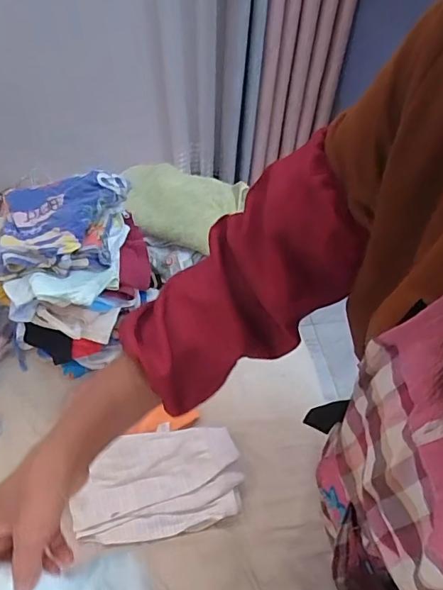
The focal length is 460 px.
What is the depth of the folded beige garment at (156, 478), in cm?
69.3
